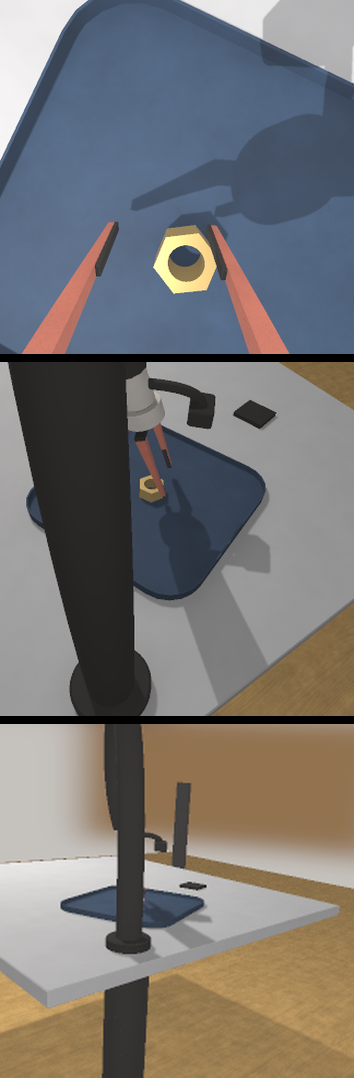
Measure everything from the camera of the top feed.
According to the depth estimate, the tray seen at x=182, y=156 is 14.6 centimetres from the camera.
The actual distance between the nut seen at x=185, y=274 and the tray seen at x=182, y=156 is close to 8.7 centimetres.
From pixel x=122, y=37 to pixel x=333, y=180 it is 19.3 centimetres.
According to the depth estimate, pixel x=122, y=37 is 14.4 centimetres from the camera.
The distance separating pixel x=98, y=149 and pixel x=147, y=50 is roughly 8.6 centimetres.
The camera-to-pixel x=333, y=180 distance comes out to 14.9 centimetres.
